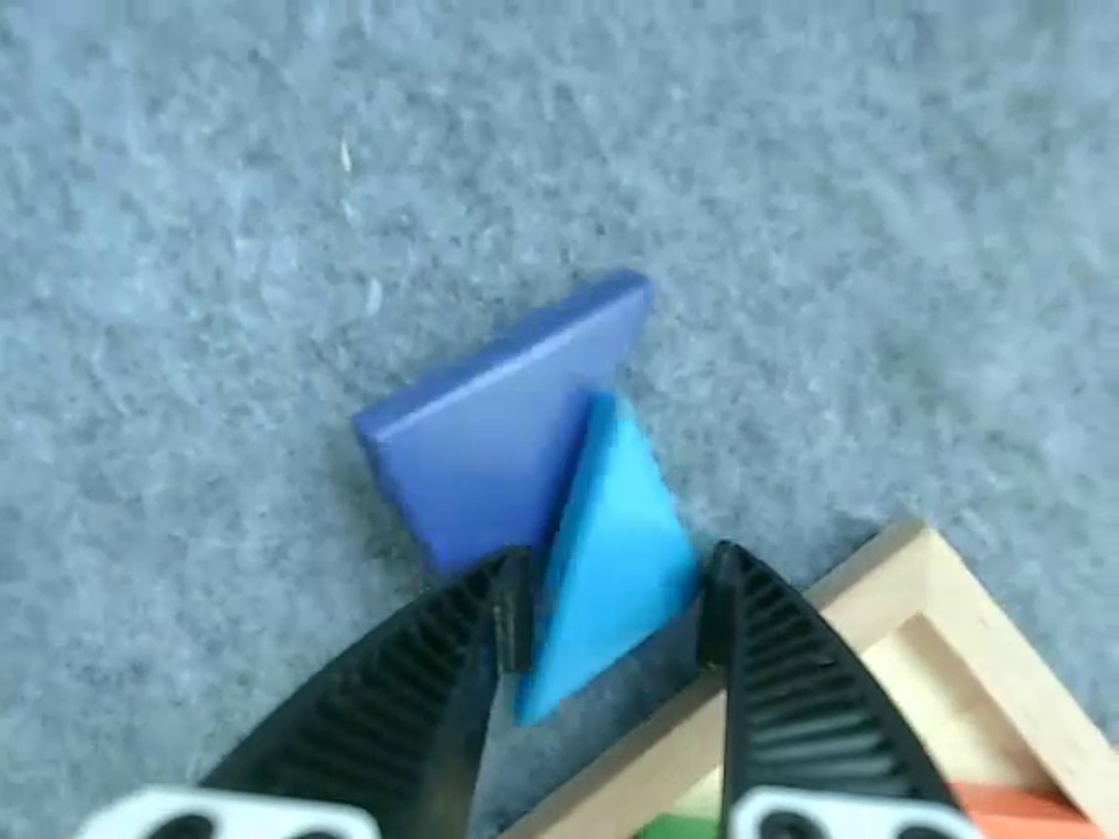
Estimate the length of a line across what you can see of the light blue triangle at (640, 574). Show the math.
Actual size: about 2.4 cm
Endpoints: (549, 552), (695, 588)
Size in pixels = sqrt((695 - 549)^2 + (588 - 552)^2) = 150 px
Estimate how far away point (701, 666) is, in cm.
12.6
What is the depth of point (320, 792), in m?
0.077
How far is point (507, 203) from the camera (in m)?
0.118
